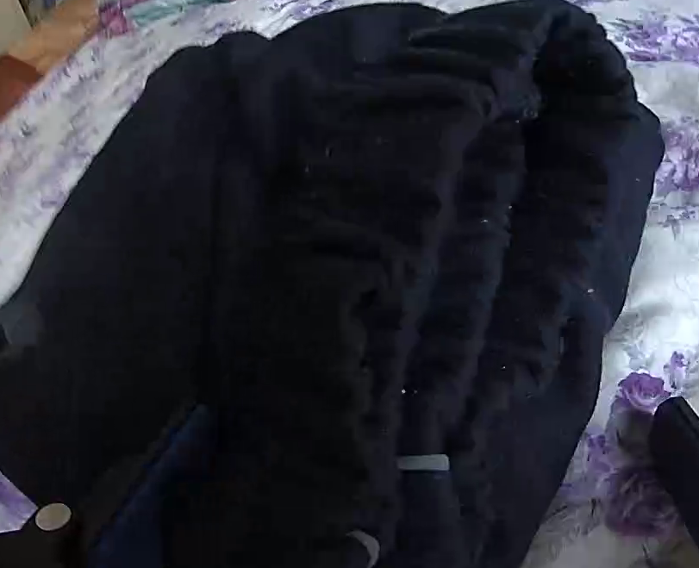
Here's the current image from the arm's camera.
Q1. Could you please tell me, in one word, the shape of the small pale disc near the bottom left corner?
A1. Round

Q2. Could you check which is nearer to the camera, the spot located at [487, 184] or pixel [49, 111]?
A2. spot located at [487, 184]

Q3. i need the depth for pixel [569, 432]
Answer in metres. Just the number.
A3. 0.099

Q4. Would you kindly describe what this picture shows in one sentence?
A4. A dark, bunched-up piece of fabric, possibly a garment, lies on a white cloth with purple flowers, with parts of a gripper visible at the lower edges.

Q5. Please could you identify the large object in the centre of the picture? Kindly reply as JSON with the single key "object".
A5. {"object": "dark gathered fabric item, possibly a garment"}

